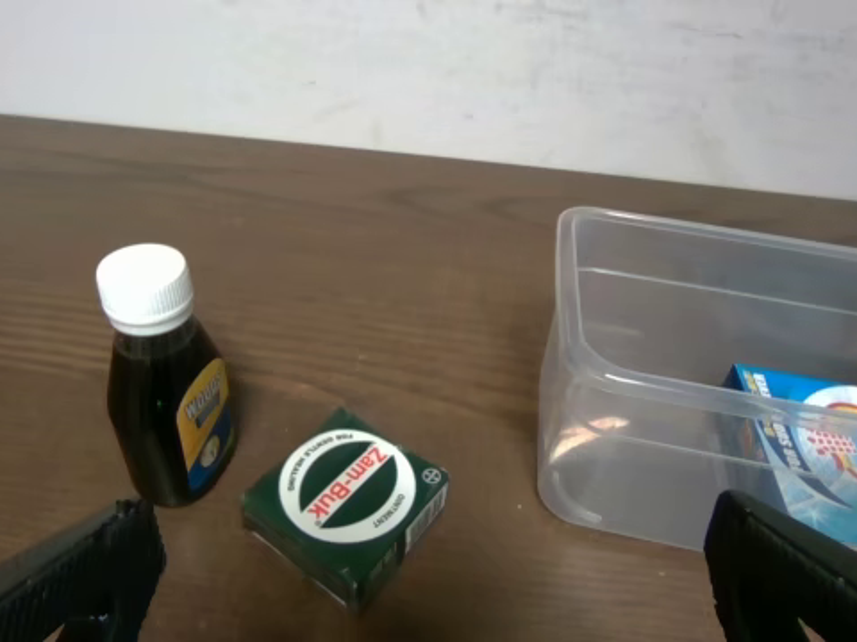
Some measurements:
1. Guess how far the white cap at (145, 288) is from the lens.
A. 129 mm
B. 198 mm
B.
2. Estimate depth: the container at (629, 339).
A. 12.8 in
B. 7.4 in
A.
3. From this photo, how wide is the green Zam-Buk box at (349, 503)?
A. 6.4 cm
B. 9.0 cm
A.
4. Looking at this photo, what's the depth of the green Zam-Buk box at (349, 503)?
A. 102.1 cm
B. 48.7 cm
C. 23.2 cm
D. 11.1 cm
C.
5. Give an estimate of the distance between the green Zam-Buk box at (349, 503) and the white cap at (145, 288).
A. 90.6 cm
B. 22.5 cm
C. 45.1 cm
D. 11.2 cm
D.
